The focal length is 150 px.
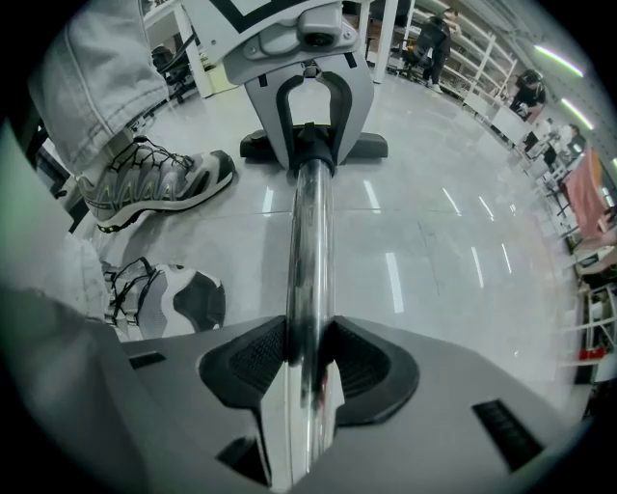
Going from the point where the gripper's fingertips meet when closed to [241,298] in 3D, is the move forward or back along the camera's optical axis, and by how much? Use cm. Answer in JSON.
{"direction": "forward", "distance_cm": 4.3}

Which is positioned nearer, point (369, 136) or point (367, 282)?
point (367, 282)

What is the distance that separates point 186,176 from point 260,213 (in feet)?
0.430

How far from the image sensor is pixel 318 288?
9.4 cm

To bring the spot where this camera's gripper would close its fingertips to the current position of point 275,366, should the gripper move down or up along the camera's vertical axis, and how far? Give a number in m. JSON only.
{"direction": "down", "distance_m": 0.024}

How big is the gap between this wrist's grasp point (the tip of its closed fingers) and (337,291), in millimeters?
58

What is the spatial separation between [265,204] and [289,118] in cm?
11.5

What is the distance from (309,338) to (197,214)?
240 mm

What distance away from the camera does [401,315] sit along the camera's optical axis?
13.9 cm

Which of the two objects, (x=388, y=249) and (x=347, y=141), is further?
(x=388, y=249)

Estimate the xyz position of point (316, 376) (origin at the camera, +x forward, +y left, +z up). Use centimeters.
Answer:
(7.3, -0.4, -8.3)

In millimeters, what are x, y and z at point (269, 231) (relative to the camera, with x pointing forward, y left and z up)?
(181, 53, 18)

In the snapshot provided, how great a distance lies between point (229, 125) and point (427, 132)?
1.979ft

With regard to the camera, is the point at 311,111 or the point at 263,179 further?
the point at 311,111

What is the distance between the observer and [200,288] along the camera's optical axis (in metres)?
0.113

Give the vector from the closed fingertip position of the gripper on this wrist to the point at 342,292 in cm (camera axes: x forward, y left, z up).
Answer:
(4.4, -4.1, 0.2)

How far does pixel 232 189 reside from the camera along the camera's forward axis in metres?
0.211

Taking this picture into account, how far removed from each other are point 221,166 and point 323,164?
0.541 ft

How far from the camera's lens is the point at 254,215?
0.190 m

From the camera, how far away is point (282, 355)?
8.6 centimetres

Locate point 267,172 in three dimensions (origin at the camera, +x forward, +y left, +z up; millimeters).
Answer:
(224, 73, 123)

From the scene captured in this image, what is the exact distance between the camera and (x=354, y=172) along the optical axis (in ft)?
0.723

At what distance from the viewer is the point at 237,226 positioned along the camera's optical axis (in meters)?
0.185

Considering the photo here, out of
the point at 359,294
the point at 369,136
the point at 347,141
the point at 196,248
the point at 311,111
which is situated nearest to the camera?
the point at 347,141

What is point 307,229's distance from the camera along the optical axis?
0.346ft

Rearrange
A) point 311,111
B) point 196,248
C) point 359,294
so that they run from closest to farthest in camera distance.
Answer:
point 359,294 → point 196,248 → point 311,111

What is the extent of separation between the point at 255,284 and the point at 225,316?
5.3 cm
